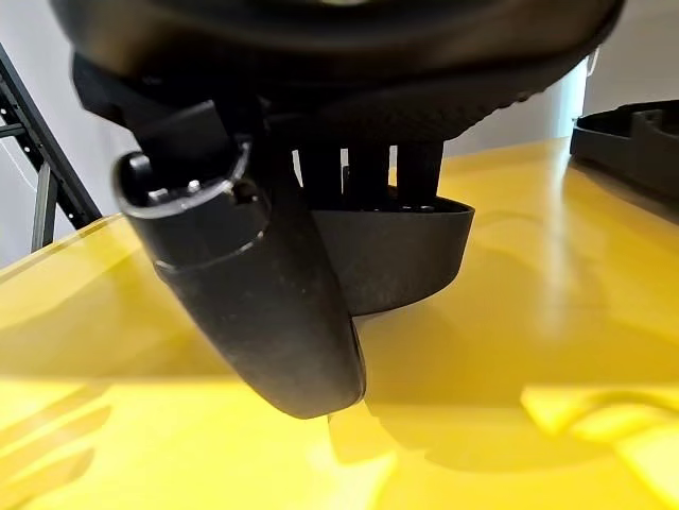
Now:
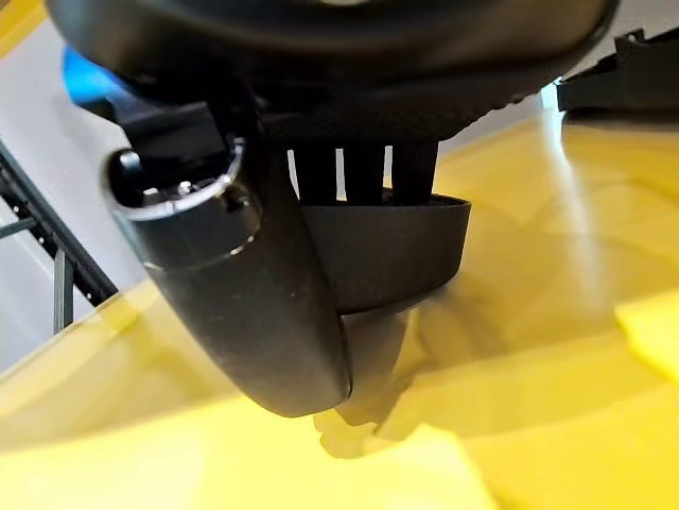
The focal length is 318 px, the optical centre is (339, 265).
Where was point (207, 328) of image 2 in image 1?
on the gripper
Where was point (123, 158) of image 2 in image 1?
on the gripper
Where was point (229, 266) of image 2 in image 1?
on the gripper
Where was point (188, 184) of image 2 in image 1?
on the gripper
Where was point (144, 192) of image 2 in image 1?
on the gripper
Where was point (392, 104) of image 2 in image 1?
on the gripper
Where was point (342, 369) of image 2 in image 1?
on the gripper
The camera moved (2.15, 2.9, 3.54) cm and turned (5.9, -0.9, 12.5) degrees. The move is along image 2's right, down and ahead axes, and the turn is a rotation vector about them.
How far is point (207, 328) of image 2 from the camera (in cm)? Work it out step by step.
In image 1: it moves with the camera, so can't triangulate
Depth ~ 6.6 cm
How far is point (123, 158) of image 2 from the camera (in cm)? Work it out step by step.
In image 1: it moves with the camera, so can't triangulate
Depth ~ 5.6 cm
